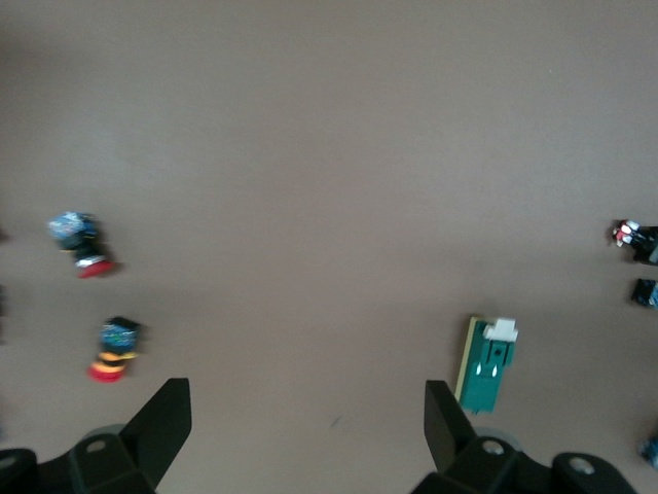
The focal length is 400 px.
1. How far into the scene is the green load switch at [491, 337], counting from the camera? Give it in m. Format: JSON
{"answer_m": 0.489}
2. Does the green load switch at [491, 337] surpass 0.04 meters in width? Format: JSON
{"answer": true}
